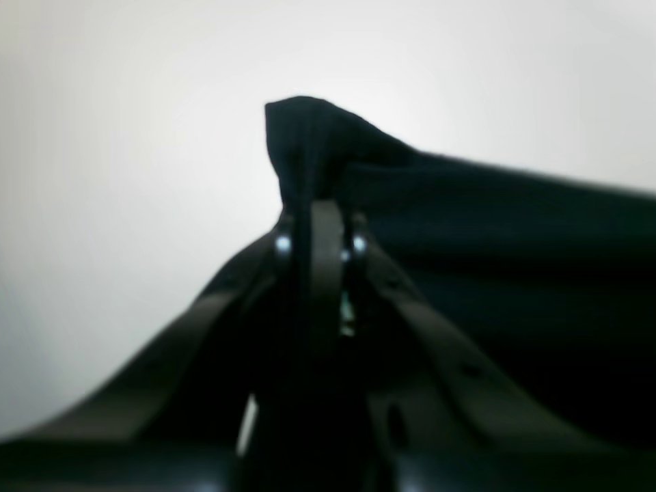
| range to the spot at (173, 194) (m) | 0.228 |
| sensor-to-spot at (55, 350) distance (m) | 0.202 |
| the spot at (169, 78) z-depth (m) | 0.253 |
